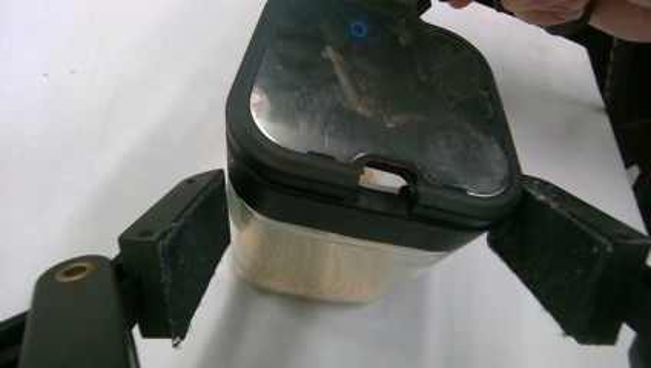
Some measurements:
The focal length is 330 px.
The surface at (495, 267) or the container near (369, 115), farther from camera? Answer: surface at (495, 267)
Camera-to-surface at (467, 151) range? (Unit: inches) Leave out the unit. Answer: 3.5
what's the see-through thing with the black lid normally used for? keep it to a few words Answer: storing dry food or powder
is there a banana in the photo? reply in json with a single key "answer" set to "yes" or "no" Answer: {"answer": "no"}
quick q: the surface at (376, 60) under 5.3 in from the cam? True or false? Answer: true
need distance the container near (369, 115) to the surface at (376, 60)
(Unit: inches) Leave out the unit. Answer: 0.9
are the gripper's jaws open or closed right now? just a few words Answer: open, around a container
